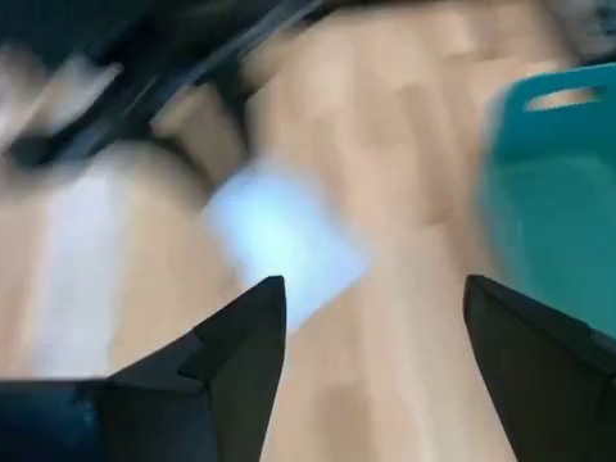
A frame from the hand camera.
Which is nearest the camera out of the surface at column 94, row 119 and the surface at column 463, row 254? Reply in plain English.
the surface at column 94, row 119
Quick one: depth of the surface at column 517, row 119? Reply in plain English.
The surface at column 517, row 119 sits about 35.9 cm away.
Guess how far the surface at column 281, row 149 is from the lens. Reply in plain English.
Depth: 46.6 cm.
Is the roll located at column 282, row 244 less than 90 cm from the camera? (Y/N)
Y
